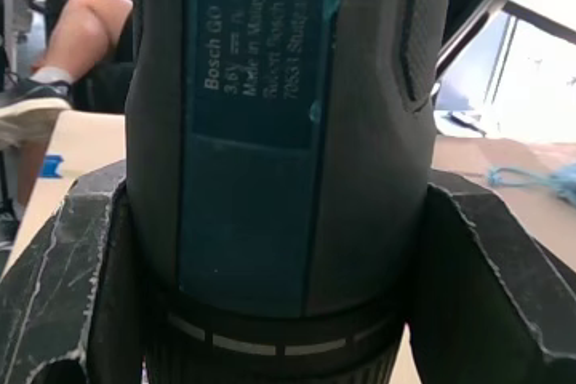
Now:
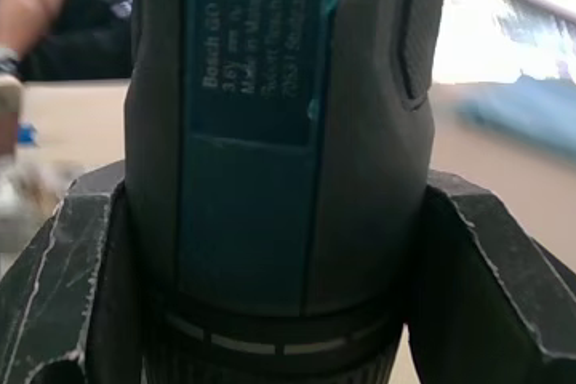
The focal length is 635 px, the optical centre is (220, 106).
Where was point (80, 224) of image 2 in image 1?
on the gripper
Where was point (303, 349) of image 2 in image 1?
on the gripper
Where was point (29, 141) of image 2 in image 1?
[51, 170]
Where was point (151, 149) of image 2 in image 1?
on the gripper
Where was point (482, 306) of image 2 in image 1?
on the gripper
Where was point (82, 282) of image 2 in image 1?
on the gripper
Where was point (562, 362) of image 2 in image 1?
on the gripper
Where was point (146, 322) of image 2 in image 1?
on the gripper
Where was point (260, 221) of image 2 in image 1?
on the gripper
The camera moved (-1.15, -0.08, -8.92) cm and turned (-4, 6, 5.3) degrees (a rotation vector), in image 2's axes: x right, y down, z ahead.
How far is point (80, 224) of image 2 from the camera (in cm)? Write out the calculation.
In image 1: it moves with the camera, so can't triangulate
Depth by eye ≈ 7.3 cm
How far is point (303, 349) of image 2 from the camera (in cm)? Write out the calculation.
In image 1: it moves with the camera, so can't triangulate
Depth by eye ≈ 7.5 cm
